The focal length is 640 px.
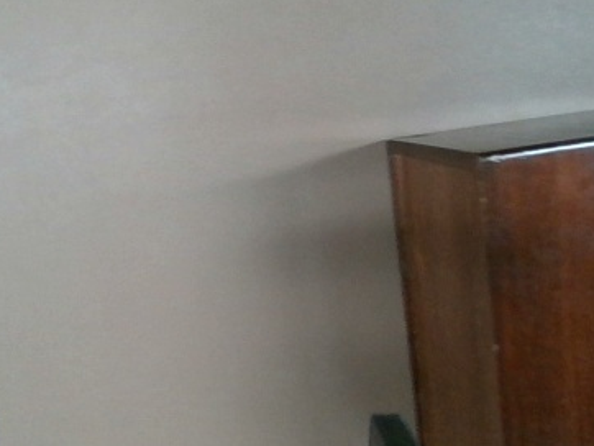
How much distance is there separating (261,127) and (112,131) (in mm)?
132

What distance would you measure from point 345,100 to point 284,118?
0.055 meters

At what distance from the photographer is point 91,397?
585mm

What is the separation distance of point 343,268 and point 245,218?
3.96 inches

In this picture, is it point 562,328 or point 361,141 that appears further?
point 361,141

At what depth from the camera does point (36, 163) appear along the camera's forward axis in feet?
1.786

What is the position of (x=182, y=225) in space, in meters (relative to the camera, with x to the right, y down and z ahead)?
(-0.104, 0.002, 0.568)

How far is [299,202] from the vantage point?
57.6 cm

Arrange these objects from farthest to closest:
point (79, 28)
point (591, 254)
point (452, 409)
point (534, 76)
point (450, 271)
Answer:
point (534, 76) → point (79, 28) → point (452, 409) → point (450, 271) → point (591, 254)

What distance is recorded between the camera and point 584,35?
1.899 feet

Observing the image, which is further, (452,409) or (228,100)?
(228,100)

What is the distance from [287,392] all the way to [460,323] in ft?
0.715

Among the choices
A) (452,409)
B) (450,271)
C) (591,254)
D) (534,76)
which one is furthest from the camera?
(534,76)

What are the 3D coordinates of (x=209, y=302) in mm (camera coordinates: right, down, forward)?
(-82, 73, 582)

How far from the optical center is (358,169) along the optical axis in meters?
0.577

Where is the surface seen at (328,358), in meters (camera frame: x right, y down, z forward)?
(0.028, 0.126, 0.603)

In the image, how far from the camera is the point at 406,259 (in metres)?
0.570

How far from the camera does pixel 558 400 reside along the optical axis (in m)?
0.396

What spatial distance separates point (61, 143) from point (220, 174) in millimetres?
145

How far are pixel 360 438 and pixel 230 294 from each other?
0.188 metres

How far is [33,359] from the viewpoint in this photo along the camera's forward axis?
22.56 inches

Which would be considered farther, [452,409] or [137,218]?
[137,218]

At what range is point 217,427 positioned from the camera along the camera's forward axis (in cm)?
60.2
